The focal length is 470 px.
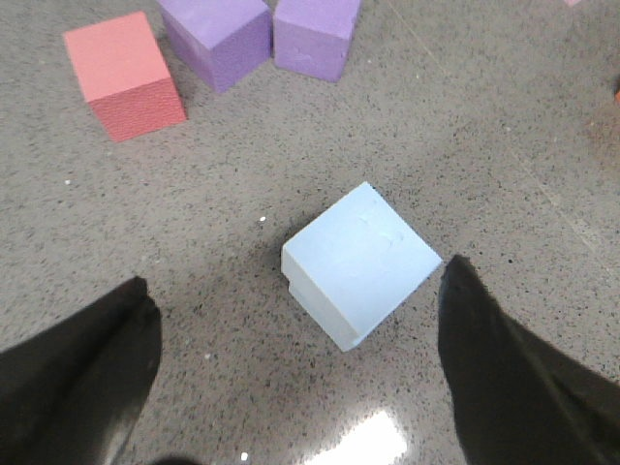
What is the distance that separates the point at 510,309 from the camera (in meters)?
0.36

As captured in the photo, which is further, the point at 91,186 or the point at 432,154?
the point at 432,154

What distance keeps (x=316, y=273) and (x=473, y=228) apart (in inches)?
7.46

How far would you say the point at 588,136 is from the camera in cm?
41.3

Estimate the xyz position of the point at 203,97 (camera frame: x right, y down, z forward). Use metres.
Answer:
(-0.090, -0.096, 0.402)

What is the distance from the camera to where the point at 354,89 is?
415 mm

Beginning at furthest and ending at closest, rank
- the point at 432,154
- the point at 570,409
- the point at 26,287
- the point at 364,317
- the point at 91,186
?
the point at 432,154
the point at 91,186
the point at 26,287
the point at 364,317
the point at 570,409

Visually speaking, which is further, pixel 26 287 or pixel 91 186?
pixel 91 186

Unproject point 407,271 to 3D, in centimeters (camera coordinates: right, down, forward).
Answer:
(4.9, 3.1, 24.1)

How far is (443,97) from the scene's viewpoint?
41.8cm

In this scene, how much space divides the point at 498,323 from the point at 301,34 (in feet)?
1.06

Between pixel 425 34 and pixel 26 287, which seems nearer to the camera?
pixel 26 287

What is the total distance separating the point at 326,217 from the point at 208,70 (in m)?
0.19

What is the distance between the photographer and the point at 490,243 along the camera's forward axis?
37.4cm

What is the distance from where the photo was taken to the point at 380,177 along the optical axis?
1.272 feet

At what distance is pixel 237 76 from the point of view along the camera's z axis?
0.40 m

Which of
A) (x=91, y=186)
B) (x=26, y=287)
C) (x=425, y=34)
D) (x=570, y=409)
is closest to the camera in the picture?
(x=570, y=409)

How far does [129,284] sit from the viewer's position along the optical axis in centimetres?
9.8

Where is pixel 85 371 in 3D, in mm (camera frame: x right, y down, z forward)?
(-36, 26, 77)

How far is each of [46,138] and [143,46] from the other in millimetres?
115

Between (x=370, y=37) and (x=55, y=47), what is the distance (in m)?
0.27

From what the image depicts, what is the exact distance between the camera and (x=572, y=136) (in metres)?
0.41

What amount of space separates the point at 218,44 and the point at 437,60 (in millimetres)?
200
